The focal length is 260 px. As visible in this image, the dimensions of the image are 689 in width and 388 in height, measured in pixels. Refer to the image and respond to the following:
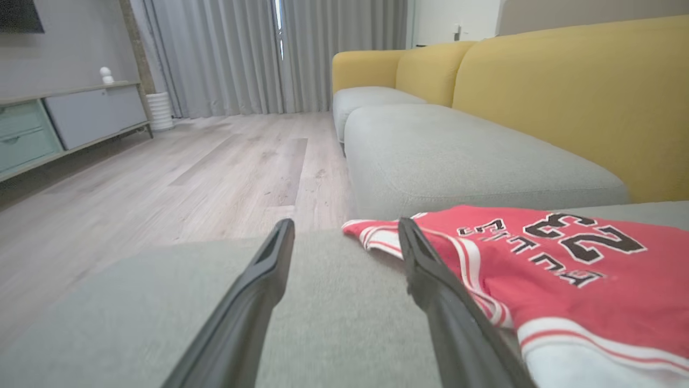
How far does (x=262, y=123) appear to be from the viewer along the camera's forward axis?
2776mm

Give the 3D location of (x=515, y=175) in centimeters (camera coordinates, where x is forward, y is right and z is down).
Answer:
(55.0, 36.1, -6.4)

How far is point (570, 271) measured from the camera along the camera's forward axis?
0.805 ft

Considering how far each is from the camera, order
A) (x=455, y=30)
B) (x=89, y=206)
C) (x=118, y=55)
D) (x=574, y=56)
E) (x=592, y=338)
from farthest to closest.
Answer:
(x=118, y=55)
(x=455, y=30)
(x=89, y=206)
(x=574, y=56)
(x=592, y=338)

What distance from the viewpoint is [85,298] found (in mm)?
269

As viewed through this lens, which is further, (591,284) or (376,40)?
(376,40)

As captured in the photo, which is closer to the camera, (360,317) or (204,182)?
(360,317)

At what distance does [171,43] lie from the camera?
2897 mm

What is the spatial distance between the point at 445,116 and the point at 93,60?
2862mm

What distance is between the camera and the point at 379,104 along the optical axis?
4.731ft

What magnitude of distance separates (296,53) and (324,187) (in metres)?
2.478

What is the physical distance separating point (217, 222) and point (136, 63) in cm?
241.3

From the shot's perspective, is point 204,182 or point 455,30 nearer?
point 204,182

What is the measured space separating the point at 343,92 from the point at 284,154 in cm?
77.3

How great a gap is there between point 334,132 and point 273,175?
1019 mm

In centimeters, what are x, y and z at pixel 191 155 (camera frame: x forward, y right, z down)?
(188.2, -110.4, -36.6)

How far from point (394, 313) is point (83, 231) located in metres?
1.376

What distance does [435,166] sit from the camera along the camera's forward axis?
23.14 inches

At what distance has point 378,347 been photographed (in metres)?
0.193

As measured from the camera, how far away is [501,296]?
0.208m

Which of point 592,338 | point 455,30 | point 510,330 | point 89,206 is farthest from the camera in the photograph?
point 455,30

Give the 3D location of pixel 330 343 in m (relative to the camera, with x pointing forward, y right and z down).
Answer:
(0.198, -0.011, 0.104)

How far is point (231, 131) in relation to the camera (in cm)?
249.8
